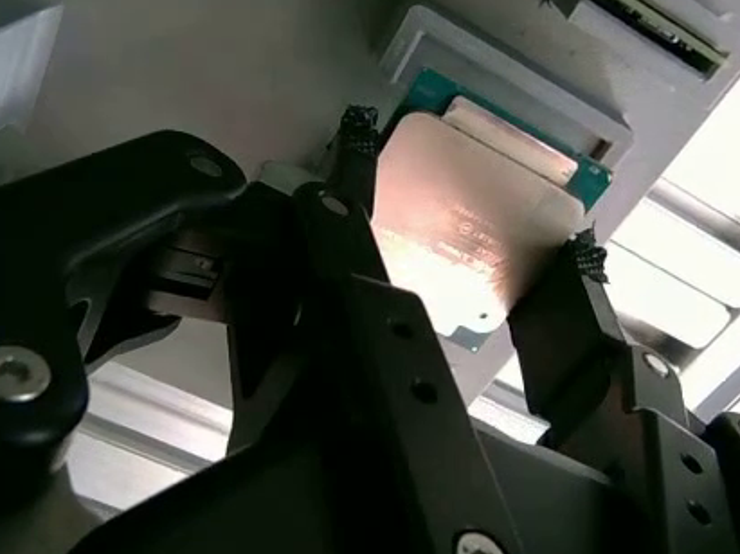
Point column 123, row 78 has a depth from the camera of 6.7 in.
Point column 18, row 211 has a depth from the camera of 3.3 in.
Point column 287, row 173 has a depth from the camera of 4.9 in.
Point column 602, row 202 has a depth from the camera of 7.0 in.
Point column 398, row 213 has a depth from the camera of 5.6 in.
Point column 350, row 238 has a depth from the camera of 4.1 in.
